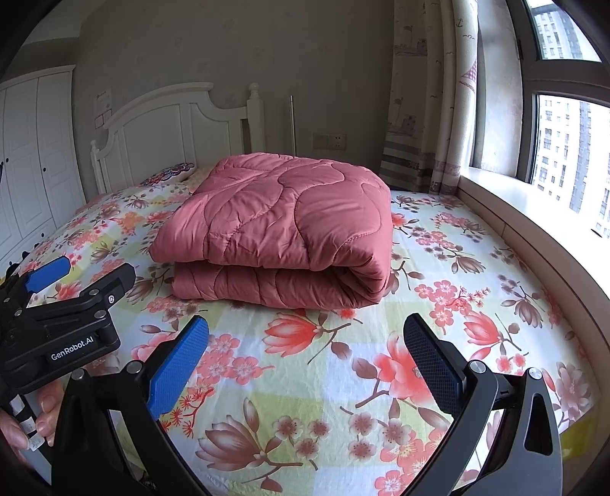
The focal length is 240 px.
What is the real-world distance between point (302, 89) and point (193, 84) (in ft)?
2.09

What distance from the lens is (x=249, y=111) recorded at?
41.25 inches

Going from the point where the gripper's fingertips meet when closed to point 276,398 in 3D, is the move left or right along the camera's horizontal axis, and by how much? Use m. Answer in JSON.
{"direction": "left", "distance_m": 0.025}

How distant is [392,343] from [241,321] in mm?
150

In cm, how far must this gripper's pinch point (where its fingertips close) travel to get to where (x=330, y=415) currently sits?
8.8

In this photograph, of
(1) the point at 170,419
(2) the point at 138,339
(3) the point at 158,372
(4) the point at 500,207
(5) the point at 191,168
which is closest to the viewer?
(3) the point at 158,372

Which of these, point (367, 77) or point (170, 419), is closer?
point (170, 419)

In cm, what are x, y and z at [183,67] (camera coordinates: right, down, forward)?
(-73.8, -110.7, 93.6)

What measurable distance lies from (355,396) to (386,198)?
0.23 metres

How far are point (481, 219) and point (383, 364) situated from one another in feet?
1.42

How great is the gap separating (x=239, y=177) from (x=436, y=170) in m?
0.53

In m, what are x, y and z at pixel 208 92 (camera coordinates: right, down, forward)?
(-0.559, -0.906, 1.022)

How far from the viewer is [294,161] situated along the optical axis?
332mm

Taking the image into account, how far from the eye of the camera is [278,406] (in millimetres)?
152

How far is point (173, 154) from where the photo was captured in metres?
1.21

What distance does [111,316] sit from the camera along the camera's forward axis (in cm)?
22.1

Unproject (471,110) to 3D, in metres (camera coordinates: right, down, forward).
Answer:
(0.417, -0.358, 0.406)

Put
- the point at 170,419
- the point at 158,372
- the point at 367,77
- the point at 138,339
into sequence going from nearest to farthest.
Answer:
the point at 158,372
the point at 170,419
the point at 138,339
the point at 367,77

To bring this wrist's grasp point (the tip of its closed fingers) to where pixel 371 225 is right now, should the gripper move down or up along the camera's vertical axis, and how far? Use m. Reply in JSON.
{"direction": "up", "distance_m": 0.059}

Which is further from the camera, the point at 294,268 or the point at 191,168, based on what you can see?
the point at 191,168

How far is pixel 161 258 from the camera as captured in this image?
21.0cm

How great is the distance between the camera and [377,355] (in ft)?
0.61

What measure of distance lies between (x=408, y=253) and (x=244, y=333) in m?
0.25

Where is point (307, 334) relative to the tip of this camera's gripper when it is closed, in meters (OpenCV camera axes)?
(-0.001, 0.041, 0.083)

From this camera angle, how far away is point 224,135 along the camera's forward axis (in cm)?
113.9

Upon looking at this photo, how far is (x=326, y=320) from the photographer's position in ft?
0.74

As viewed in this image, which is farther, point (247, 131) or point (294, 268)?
point (247, 131)
